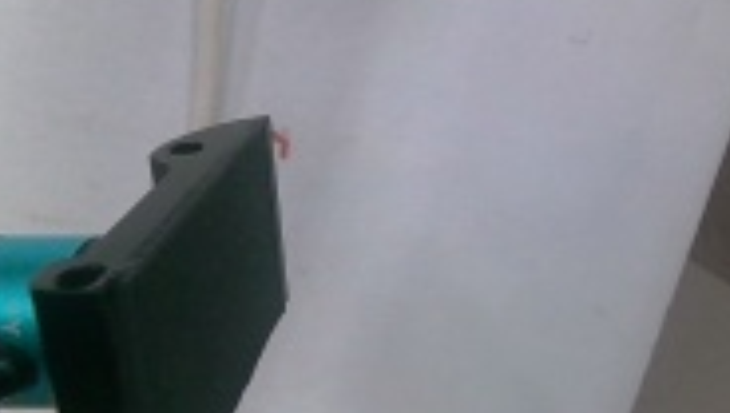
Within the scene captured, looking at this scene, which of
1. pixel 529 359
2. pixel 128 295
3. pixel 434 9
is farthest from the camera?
pixel 529 359

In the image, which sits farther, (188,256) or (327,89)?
(327,89)

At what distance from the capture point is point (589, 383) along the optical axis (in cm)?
30.3

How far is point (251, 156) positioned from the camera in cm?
10.1

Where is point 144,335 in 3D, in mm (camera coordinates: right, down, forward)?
(-19, 11, 79)

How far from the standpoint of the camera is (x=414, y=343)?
30.0cm

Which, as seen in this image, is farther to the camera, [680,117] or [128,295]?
[680,117]

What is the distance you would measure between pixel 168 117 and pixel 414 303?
10.0 centimetres

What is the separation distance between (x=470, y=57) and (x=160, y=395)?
8.13 inches

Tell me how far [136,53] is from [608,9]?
14.7cm

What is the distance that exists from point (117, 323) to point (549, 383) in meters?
0.250

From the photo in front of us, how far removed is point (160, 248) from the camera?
3.20 inches

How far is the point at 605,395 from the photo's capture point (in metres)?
0.305

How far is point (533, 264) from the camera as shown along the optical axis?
291 mm

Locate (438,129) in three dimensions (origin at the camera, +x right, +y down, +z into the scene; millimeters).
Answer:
(24, -25, 278)

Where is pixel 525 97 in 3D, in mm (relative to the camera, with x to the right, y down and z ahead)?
(53, -36, 274)

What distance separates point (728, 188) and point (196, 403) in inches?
16.79

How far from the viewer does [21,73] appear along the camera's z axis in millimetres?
275

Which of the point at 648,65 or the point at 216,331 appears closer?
the point at 216,331

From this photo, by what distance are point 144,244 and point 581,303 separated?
236mm

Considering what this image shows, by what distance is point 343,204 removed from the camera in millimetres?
286

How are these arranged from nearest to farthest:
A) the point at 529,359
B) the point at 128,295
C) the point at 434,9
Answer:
the point at 128,295 < the point at 434,9 < the point at 529,359

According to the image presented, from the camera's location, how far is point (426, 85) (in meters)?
0.274
